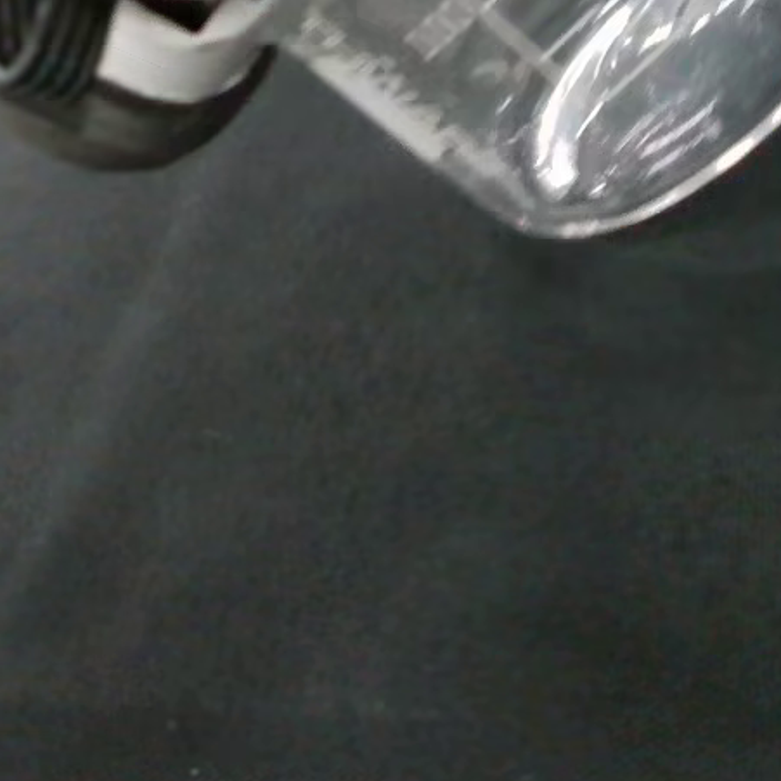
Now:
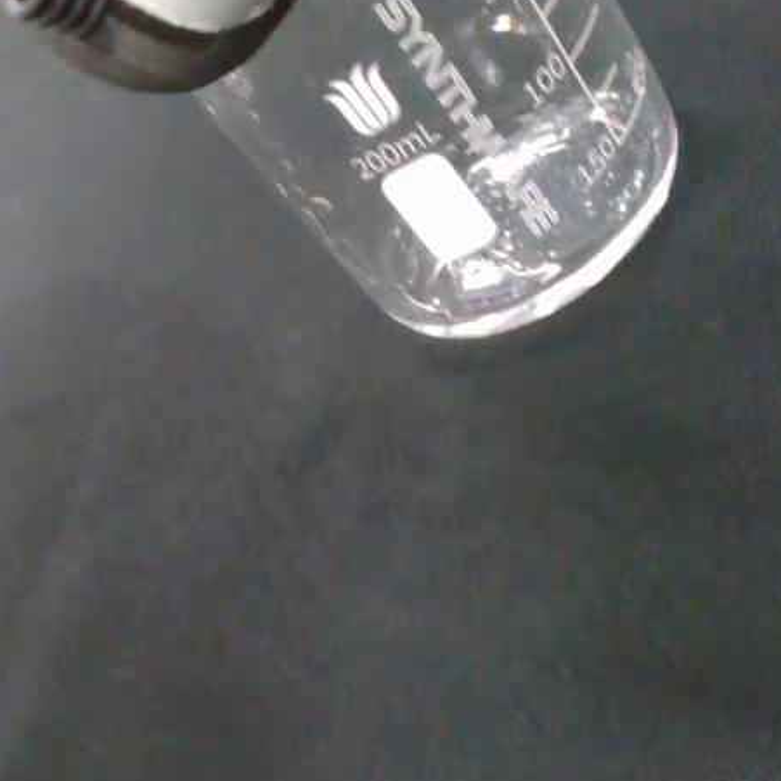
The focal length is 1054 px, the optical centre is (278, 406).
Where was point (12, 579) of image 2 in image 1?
[80, 334]
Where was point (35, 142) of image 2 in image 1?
out of view
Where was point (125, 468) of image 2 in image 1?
[221, 225]
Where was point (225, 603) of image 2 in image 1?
[343, 367]
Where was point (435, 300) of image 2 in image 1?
moved
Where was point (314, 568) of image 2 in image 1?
[460, 333]
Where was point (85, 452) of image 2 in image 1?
[172, 208]
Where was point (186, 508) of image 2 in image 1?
[295, 267]
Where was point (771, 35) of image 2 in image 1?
out of view
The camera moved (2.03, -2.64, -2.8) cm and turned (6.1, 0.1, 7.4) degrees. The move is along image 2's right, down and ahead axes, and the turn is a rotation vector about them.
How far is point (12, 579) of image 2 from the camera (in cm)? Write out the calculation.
Match in image 1: (80, 334)
Lens distortion: small
Without the rotation = (80, 334) rotated by (-6.1, -0.1, -7.4) degrees = (78, 472)
Shift in y = 472 - 579 = -107 px
Pixels from centre = 472 - 406 = 66 px
Depth = (focal length * move down - pixels from centre * move ahead) / shift = (1054 * (-2.64) - 66 * (-2.8)) / (-107) = (-2782.56 - (-184.8)) / (-107) = -2597.76 / (-107) = 24.3 cm
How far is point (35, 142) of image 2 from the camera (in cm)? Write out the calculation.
Match in image 1: out of view, so can't triangulate
Depth by eye ~ 43.1 cm
